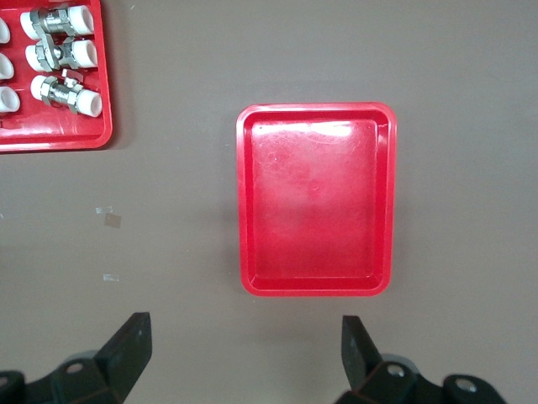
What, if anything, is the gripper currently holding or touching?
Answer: The gripper is open and is not holding anything.
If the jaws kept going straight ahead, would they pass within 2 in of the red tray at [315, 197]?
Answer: No.
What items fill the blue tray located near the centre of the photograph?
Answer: The tray near the centre is red rather than blue, and it is empty.
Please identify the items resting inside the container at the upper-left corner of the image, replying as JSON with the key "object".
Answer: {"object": "metal fittings with white caps"}
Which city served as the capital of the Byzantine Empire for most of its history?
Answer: Constantinople served as the capital of the Byzantine Empire for most of its history.
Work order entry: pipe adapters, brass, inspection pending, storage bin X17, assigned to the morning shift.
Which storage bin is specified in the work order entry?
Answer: Storage bin X17
